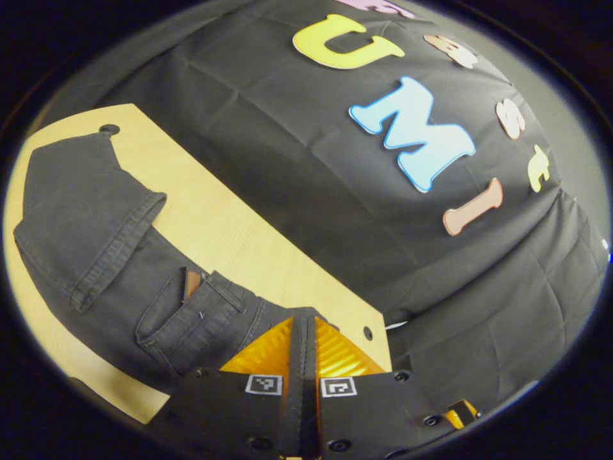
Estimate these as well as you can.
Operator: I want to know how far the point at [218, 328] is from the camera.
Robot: 25.2 centimeters
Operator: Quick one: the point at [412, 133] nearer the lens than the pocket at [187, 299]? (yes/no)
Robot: no
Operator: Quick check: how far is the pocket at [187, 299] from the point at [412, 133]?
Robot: 71.4 centimeters
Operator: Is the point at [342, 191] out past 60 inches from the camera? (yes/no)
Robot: no
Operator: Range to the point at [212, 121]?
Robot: 55.4 centimeters
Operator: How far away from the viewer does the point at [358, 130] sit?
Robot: 52.8 centimeters
